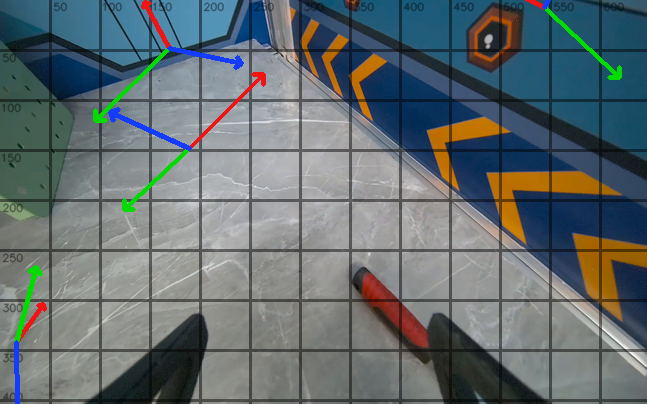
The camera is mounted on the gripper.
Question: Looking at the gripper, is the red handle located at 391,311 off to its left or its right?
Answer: Right, as far as I can tell.

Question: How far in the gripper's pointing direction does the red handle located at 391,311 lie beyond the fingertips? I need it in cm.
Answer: 4.4 cm from the fingertips.

